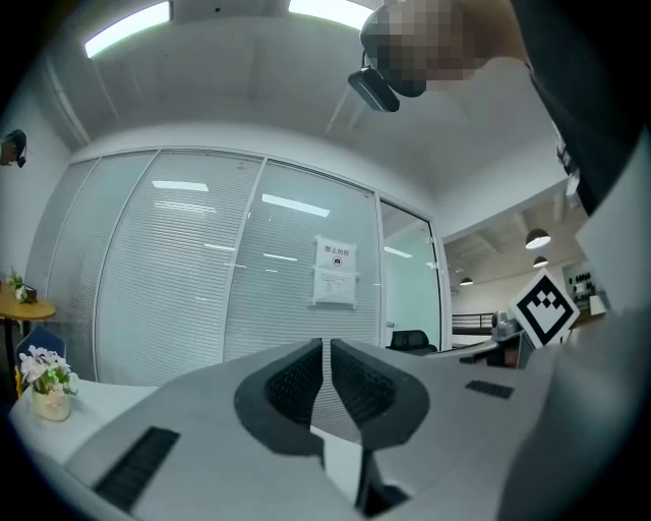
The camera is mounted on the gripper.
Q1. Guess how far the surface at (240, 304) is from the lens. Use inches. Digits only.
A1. 34.7

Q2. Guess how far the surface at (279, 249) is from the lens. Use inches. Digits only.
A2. 41.8

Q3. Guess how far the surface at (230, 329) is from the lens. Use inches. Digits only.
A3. 32.3

